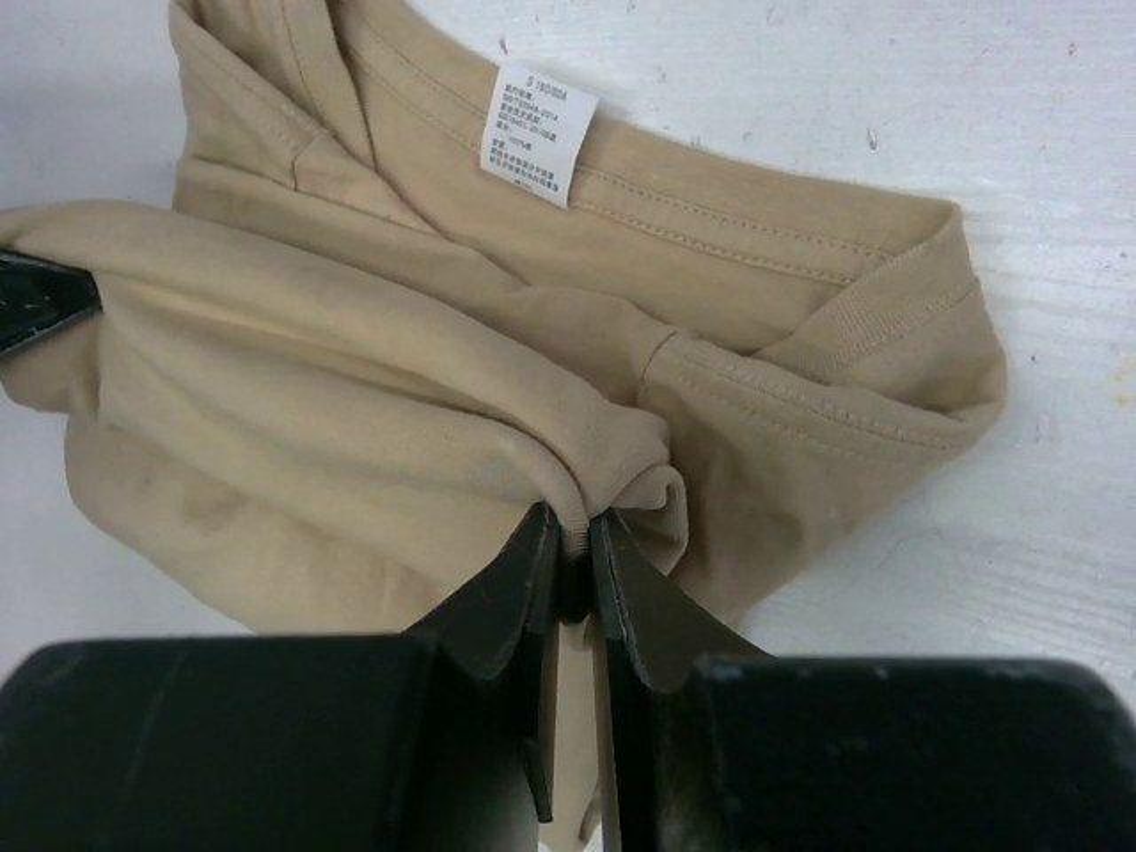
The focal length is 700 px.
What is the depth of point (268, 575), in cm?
20.4
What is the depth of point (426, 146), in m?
0.21
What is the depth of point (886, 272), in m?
0.16
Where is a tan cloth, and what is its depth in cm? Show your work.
Pixel: (338, 373)
Edges: (103, 315), (986, 315)
Span in the image = 986 - 103 = 883 px
Real span ≈ 24.0 cm
Distance from the camera = focal length · real span / span in the image = 700 · 24.0 / 883 = 19.0 cm
